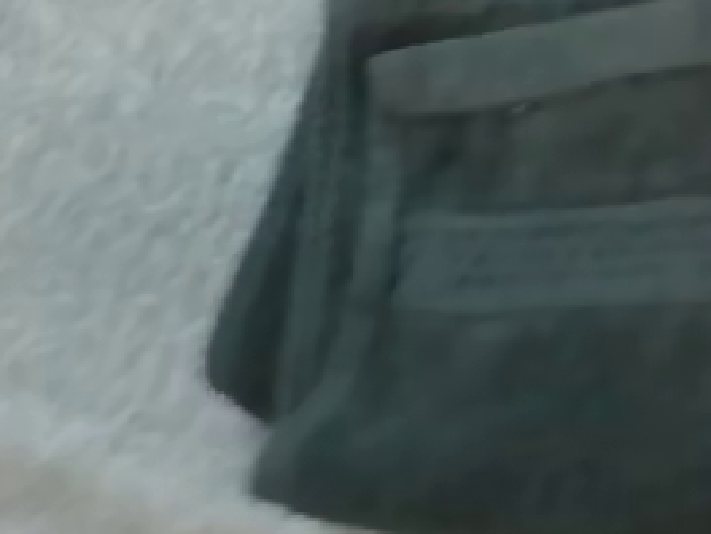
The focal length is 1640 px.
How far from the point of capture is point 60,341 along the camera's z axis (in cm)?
33.6

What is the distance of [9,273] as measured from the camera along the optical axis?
0.34m

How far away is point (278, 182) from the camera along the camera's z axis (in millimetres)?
323

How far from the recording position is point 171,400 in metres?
0.32

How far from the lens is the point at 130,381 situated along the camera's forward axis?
328mm

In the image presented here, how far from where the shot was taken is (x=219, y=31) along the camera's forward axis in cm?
33.9

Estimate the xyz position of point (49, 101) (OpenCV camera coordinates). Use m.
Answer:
(-0.064, -0.035, 0.350)

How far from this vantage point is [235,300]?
320mm

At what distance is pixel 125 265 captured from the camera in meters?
0.33

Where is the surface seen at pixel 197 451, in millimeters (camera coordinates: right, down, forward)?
(-31, 36, 319)

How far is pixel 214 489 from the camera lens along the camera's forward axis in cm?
31.5

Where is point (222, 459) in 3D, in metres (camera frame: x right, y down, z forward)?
(-0.026, 0.037, 0.316)
